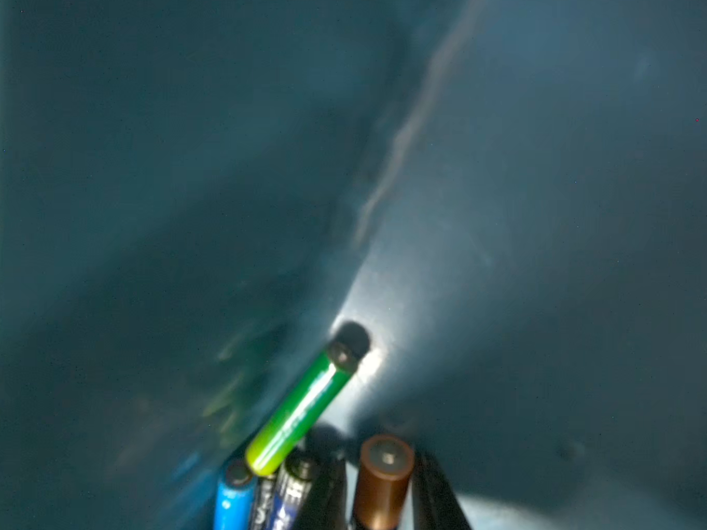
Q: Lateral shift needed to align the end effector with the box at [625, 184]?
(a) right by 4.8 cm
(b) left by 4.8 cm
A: a
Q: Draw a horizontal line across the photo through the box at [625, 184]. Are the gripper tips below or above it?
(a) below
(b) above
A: a
